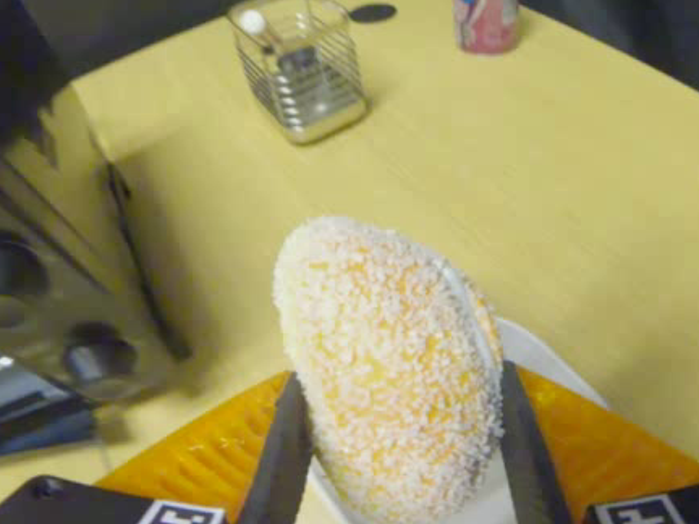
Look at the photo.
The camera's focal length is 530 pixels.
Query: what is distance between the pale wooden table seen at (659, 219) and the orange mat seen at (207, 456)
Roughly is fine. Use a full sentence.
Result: The distance from the pale wooden table seen at (659, 219) to the orange mat seen at (207, 456) is 317mm.
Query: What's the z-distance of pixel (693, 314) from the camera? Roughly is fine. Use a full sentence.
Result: The camera is separated from pixel (693, 314) by 261mm.
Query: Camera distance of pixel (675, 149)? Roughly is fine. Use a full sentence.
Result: From the lens, pixel (675, 149) is about 338mm away.
